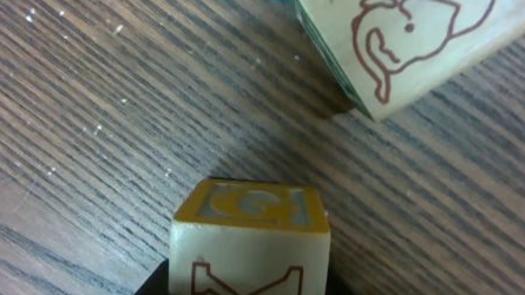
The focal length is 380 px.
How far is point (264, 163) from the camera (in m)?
0.099
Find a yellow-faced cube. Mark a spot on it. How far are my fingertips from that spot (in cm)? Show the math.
Where the fingertips would meet: at (256, 282), depth ≈ 9.5 cm
Yellow-faced cube: at (249, 251), depth ≈ 7.3 cm
Forward = object depth − fingertip depth = 7.3 − 9.5 = -2.2 cm
Right of the fingertips ≈ -0.1 cm
Down from the fingertips ≈ -1.4 cm
Distance = √(forward² + right² + down²) = √((-2.2)² + (-0.1)² + (-1.4)²) = 2.6 cm
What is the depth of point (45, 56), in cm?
10.2
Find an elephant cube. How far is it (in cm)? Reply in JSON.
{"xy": [417, 0], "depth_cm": 6.0}
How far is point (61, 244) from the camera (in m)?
0.110
